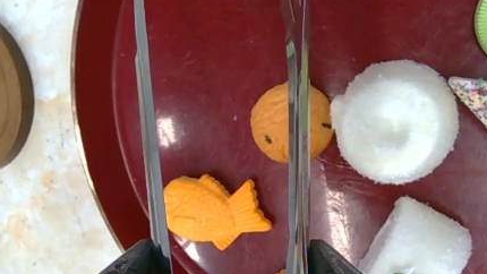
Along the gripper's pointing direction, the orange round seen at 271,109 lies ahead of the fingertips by 11 centimetres.
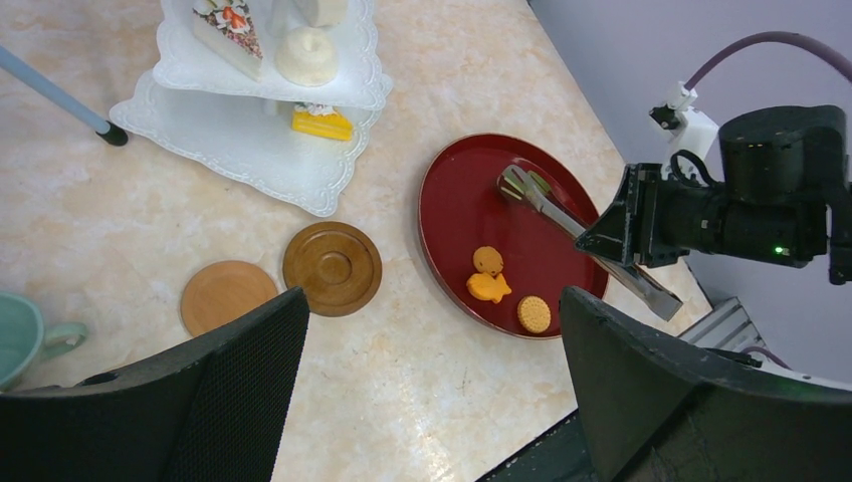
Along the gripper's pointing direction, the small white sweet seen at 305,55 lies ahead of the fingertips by 31 centimetres.
